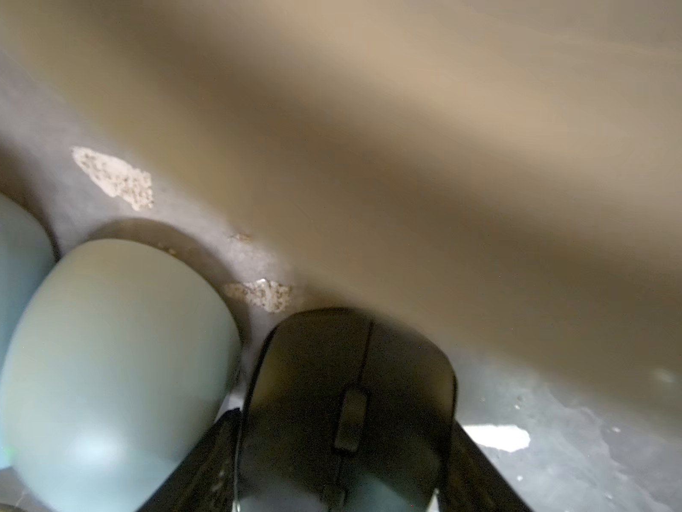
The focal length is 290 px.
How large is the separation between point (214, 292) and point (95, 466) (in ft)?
0.145

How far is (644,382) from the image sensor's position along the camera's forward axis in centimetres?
8.8

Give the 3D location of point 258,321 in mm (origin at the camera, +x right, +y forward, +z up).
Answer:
(-25, 86, -19)

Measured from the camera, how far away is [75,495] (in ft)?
0.209

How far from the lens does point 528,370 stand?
89mm

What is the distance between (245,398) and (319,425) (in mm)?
22

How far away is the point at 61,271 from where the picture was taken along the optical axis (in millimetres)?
68

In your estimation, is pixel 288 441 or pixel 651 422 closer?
pixel 288 441

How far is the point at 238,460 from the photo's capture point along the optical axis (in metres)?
0.075

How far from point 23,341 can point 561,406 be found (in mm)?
148

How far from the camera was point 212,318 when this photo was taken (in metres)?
0.077

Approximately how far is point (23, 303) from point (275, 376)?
2.66 inches

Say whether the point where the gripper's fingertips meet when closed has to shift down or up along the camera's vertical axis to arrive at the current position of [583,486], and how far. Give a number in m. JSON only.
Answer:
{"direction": "down", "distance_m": 0.027}

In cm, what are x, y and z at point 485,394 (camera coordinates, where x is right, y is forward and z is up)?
(4.6, 9.4, -4.1)

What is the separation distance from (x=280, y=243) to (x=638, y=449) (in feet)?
0.432

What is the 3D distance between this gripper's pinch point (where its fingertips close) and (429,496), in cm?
3.5

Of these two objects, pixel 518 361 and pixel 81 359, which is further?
pixel 518 361

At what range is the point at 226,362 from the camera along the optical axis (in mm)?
80

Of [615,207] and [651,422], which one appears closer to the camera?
[615,207]

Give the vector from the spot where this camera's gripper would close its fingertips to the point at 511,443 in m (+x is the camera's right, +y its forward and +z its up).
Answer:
(0.063, 0.007, -0.009)

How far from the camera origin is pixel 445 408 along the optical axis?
7.8 centimetres

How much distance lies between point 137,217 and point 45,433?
51 millimetres

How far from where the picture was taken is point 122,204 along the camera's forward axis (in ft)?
0.244

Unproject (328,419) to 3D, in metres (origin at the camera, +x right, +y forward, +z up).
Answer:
(-0.003, 0.072, -0.038)

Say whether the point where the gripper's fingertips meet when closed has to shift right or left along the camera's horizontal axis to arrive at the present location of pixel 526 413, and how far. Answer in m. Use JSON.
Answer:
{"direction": "right", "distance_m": 0.064}
